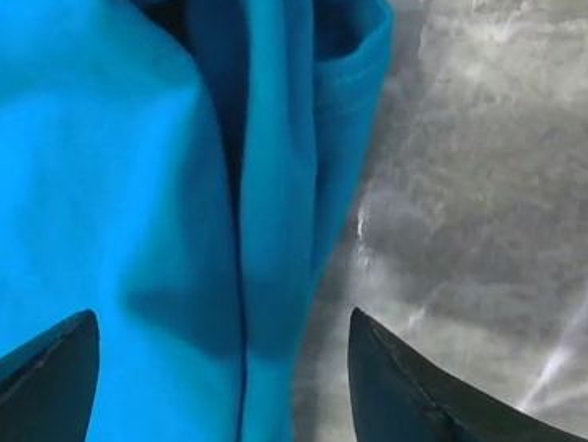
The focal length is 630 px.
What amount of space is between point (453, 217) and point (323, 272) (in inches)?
1.42

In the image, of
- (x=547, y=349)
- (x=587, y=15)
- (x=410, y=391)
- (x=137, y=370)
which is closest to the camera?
(x=410, y=391)

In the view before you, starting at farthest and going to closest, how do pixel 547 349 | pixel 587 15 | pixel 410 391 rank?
1. pixel 547 349
2. pixel 587 15
3. pixel 410 391

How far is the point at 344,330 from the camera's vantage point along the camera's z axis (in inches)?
6.67

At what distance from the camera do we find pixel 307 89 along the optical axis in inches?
5.16

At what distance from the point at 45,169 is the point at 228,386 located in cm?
7.7

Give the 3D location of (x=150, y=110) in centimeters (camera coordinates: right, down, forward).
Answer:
(-3.3, -2.5, 14.2)

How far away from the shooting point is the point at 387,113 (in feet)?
0.477

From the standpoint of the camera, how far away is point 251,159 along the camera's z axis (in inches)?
5.29

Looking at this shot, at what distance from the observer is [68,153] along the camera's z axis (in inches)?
6.43

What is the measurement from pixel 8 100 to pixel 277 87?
8.4 centimetres

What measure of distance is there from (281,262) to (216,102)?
0.039 m

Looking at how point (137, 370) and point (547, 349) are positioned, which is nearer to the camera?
point (547, 349)

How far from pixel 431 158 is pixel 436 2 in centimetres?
3.3

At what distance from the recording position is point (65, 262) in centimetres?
18.1

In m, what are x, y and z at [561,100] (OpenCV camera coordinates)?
(0.054, -0.024, 0.133)

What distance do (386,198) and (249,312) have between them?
0.140ft

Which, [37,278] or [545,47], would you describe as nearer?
[545,47]

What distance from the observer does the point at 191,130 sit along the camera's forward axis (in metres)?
0.137

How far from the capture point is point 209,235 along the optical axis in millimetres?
150

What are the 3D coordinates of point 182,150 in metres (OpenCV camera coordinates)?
(-0.025, -0.016, 0.139)

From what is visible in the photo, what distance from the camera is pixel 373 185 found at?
0.153 m

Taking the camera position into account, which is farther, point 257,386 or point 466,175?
point 257,386
